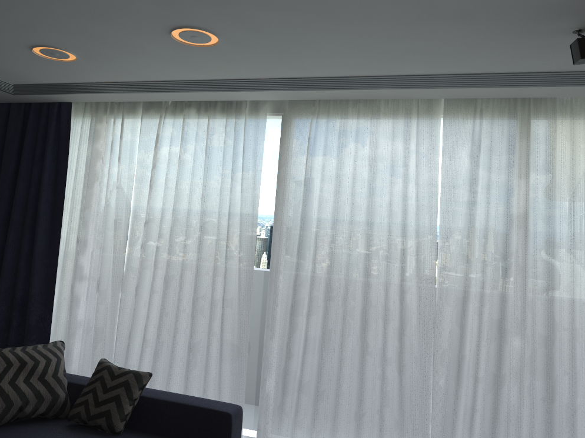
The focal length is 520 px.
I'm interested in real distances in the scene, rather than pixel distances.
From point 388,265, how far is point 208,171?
1529mm

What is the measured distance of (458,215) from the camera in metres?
3.45

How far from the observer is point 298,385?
12.0ft

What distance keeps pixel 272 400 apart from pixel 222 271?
98cm

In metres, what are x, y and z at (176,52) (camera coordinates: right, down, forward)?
(-0.67, -0.95, 2.91)

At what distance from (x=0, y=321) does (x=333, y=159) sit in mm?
3093

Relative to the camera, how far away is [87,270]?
4.34 m

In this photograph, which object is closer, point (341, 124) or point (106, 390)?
point (106, 390)

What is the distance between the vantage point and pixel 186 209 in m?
4.10

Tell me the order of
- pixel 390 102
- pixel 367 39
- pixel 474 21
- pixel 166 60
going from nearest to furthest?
pixel 474 21 < pixel 367 39 < pixel 166 60 < pixel 390 102

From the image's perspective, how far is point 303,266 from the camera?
3.70 m

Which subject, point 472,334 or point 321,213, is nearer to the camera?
point 472,334

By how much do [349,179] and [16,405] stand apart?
251cm

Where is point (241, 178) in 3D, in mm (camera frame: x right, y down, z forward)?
(-385, -308, 3922)

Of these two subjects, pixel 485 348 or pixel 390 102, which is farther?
pixel 390 102

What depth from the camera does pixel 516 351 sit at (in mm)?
3288

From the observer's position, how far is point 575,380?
318 centimetres

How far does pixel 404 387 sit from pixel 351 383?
14.1 inches

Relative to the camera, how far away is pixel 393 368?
3.52 m

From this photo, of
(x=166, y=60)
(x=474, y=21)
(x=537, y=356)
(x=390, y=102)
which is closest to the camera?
(x=474, y=21)

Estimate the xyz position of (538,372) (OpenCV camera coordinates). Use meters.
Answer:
(1.50, 0.93, 3.26)

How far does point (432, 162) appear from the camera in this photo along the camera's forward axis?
137 inches

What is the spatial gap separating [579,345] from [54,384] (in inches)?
127
